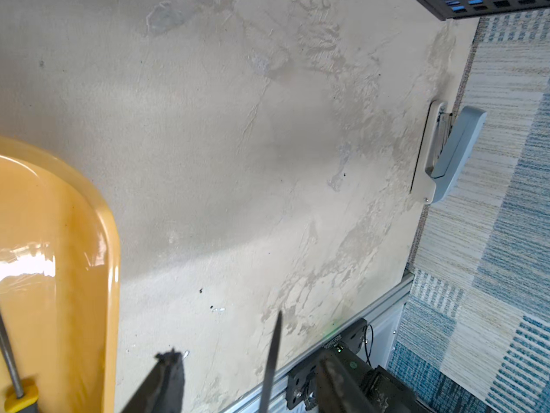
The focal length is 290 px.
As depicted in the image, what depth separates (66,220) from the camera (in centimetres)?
16.4

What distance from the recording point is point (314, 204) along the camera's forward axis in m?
0.347

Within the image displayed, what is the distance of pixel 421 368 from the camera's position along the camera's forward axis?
72.0 centimetres

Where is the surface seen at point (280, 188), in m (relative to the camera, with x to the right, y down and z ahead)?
(0.004, -0.017, 0.298)

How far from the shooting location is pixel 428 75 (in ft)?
1.481

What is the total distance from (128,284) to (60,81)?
135 mm

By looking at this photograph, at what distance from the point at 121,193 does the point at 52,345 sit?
10.4 centimetres

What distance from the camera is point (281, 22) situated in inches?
9.41

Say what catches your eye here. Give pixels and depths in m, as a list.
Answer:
- grey stapler (453,152): 0.478 m

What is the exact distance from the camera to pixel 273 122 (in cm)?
26.4

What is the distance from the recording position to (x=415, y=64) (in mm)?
414

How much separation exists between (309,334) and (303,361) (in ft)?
0.137

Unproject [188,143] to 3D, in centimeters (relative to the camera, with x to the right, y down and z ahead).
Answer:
(-6.5, -4.4, 21.2)

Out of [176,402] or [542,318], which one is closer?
[176,402]

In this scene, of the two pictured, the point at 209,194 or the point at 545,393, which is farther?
the point at 545,393

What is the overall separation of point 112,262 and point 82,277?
0.062 meters

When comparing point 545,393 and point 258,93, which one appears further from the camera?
point 545,393

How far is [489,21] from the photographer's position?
0.564 meters
